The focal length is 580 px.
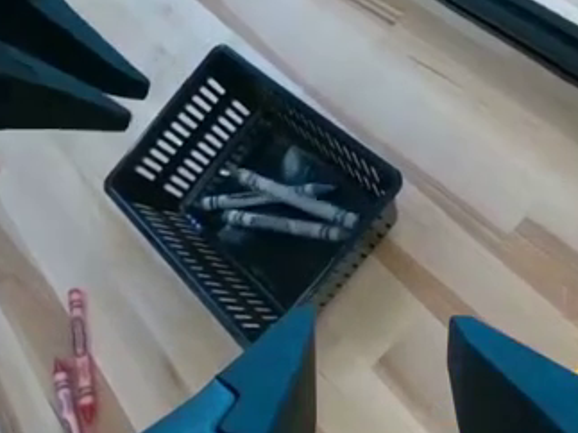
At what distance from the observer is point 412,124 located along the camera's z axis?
33.8 cm

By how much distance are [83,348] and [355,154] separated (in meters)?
0.232

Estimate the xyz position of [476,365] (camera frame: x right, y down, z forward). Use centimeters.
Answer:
(2.9, 2.3, 8.7)

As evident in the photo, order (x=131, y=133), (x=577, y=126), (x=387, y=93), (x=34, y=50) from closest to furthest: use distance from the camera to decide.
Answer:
(x=34, y=50) → (x=577, y=126) → (x=387, y=93) → (x=131, y=133)

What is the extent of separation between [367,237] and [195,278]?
0.305 ft

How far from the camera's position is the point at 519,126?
0.307 meters

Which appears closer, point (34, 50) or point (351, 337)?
point (34, 50)

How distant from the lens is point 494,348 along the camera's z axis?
3.37 inches

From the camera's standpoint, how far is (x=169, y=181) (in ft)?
1.242

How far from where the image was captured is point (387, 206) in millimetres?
271

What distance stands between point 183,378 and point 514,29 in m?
0.280

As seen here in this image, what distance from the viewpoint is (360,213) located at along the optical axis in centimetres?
33.1

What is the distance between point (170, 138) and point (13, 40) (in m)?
0.115

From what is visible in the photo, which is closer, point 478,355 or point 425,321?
point 478,355

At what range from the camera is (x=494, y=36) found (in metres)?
0.330

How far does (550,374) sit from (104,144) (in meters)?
0.423

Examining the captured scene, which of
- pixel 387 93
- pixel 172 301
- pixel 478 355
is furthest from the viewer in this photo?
pixel 172 301

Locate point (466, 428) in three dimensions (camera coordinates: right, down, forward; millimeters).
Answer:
(29, 35, 92)

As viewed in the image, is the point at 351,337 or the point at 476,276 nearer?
the point at 476,276

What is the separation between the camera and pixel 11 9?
0.254 m

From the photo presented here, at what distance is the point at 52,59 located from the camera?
10.48 inches

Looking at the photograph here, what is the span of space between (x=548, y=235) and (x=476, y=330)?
0.704 ft

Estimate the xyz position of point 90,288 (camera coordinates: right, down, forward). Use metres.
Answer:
(-0.136, 0.051, 0.414)
